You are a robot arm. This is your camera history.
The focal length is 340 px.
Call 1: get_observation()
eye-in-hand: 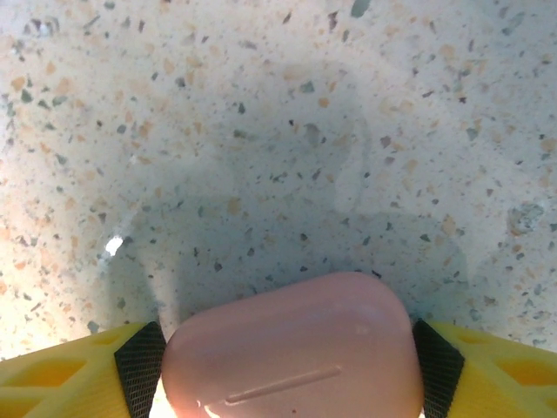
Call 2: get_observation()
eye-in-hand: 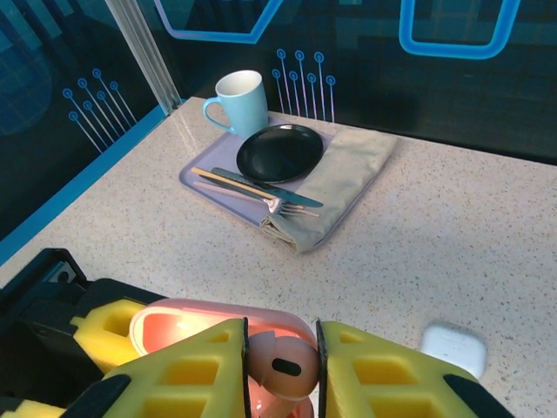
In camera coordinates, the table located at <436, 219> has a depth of 18 inches.
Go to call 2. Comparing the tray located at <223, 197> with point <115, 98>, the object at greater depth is point <115, 98>.
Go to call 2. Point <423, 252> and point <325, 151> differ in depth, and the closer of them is point <423, 252>.
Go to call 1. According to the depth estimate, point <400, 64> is 3 inches from the camera.
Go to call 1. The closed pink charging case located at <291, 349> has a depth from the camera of 3 inches.
